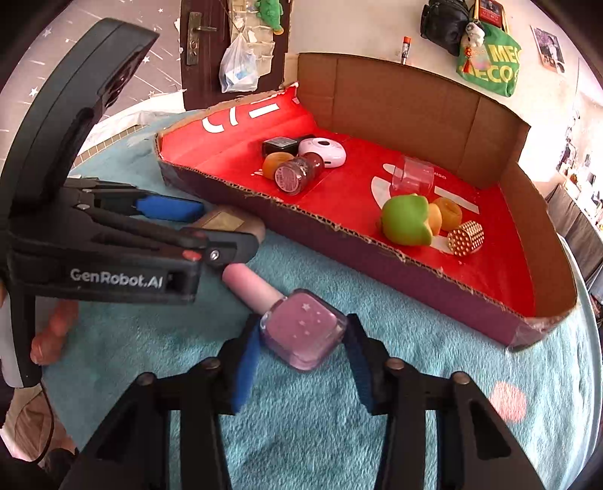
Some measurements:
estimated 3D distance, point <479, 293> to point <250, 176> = 21.9 centimetres
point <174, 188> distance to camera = 20.9 centimetres
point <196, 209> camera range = 16.3 centimetres
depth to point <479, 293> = 9.2 centimetres
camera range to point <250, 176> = 22.0 centimetres
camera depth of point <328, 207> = 19.2 centimetres
